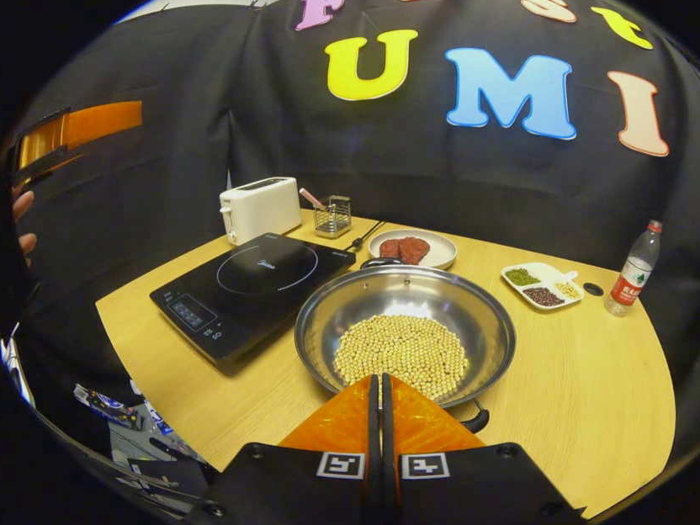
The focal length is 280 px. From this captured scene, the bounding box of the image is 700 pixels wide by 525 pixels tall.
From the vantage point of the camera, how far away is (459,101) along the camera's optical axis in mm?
559

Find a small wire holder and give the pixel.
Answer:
(332, 216)

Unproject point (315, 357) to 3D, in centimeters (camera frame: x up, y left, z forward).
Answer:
(-12.5, 4.2, 29.5)

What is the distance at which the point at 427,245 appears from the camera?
628mm

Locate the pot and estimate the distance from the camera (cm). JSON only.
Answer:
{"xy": [404, 326], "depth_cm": 37.0}

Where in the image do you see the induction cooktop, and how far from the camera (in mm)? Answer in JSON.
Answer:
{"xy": [253, 288], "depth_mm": 421}

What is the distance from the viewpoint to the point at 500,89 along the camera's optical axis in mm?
481

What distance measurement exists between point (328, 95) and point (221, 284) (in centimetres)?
74.2

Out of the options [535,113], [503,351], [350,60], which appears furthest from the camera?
[350,60]

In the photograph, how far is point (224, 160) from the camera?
98.7 centimetres

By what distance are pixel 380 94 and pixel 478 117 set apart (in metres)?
0.298

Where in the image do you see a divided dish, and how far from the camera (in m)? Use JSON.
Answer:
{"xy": [543, 285], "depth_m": 0.438}

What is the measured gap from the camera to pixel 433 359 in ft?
1.018

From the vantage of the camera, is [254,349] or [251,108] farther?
[251,108]

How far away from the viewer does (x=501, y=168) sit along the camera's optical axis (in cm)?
58.9

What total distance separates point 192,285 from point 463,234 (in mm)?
693

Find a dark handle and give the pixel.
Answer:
[475,421]

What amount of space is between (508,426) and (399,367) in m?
0.160

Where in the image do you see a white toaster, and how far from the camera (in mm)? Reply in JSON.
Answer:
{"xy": [259, 209], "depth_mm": 661}

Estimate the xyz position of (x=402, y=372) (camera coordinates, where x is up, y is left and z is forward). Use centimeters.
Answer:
(-15.0, -6.0, 29.8)

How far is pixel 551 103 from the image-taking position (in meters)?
0.420

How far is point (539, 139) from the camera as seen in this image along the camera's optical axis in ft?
1.613

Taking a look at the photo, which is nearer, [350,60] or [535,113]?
[535,113]
